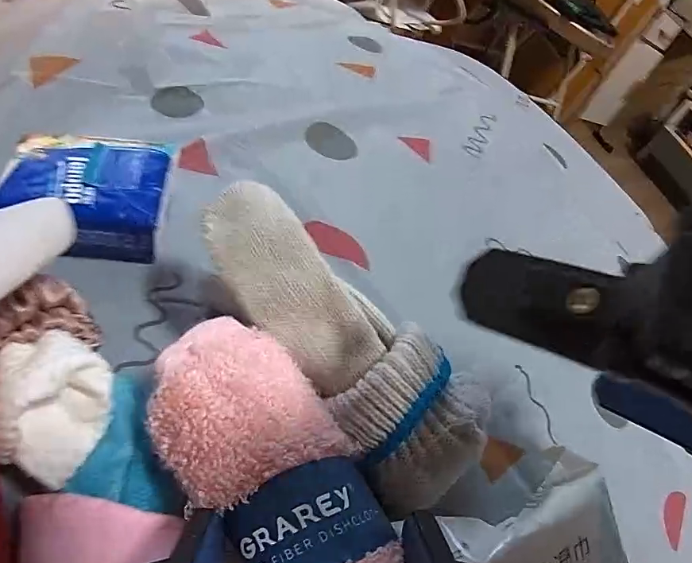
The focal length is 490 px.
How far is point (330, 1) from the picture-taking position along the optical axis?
49.1cm

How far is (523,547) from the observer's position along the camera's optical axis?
133 mm

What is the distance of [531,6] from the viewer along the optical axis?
1.232 metres

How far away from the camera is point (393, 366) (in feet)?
0.479

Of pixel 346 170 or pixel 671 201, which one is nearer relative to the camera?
pixel 346 170

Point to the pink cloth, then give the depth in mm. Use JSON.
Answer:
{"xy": [291, 497], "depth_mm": 95}

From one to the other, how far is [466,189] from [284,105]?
126 millimetres

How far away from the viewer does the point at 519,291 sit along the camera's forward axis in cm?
10.2

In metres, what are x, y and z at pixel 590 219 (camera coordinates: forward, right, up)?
(0.356, 0.194, 0.059)

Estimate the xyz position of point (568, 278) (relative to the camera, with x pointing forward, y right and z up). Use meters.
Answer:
(0.093, 0.045, 0.002)

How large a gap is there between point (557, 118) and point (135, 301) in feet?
6.373

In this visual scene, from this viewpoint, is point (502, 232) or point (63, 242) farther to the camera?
point (502, 232)

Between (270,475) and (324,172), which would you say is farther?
(324,172)

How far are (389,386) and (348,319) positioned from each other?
0.078 feet

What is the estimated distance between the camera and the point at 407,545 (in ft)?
0.306

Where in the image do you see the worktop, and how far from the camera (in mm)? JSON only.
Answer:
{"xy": [234, 100], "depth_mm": 282}

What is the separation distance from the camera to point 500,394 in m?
0.216

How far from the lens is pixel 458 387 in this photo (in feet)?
0.507

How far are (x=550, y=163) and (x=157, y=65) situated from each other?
1.007ft
